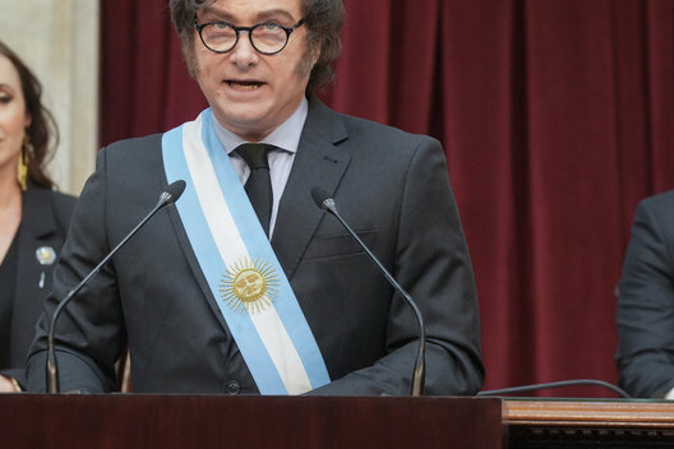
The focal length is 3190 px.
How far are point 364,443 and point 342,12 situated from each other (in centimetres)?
177

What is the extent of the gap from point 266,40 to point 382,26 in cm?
436

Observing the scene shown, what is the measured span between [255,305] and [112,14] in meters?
4.65

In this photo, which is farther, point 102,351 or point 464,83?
point 464,83

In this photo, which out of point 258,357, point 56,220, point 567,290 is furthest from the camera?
point 567,290

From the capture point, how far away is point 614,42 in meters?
9.21

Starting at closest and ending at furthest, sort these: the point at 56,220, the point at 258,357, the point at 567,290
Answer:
the point at 258,357, the point at 56,220, the point at 567,290

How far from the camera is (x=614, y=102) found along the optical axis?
360 inches

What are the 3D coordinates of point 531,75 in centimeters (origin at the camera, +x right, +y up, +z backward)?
(56, 43, -916)

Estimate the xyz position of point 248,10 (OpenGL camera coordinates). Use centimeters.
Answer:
(-14, 33, -487)

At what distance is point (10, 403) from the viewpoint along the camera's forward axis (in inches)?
143

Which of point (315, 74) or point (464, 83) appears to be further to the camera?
point (464, 83)

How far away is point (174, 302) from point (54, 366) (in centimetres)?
60

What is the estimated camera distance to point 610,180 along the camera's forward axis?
29.8ft

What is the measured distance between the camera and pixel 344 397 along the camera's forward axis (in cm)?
363

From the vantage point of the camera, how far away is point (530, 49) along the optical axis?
917 cm

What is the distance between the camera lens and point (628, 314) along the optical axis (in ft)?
23.5

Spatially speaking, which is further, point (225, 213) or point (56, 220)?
point (56, 220)

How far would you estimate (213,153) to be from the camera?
504 centimetres

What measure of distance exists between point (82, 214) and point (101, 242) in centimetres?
7

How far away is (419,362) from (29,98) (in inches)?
136

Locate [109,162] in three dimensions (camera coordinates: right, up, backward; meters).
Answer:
(-0.36, 0.10, -5.09)

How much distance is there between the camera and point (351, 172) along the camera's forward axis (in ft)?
16.3
